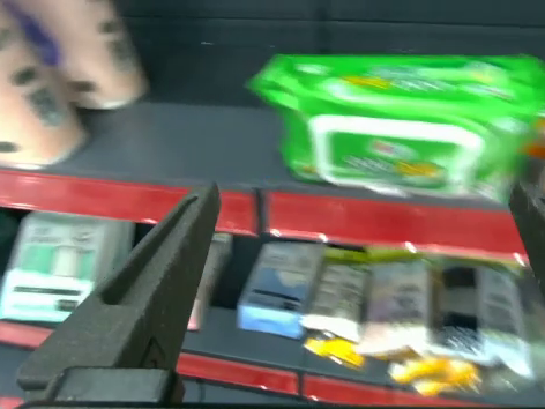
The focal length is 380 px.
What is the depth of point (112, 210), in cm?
38.9
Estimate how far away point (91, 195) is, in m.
0.387
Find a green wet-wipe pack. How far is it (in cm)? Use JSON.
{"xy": [410, 125], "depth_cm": 26.3}
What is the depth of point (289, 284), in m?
0.706
